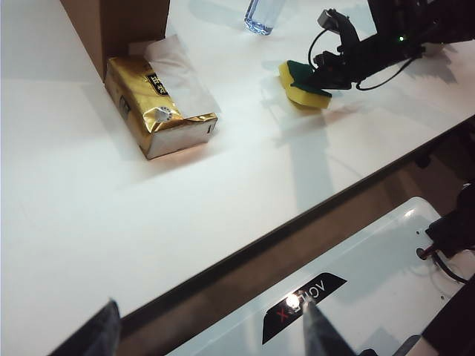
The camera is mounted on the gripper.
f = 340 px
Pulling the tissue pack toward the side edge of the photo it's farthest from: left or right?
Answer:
right
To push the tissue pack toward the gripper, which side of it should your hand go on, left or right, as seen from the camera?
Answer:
left
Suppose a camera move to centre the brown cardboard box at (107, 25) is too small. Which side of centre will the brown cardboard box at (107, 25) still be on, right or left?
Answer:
left
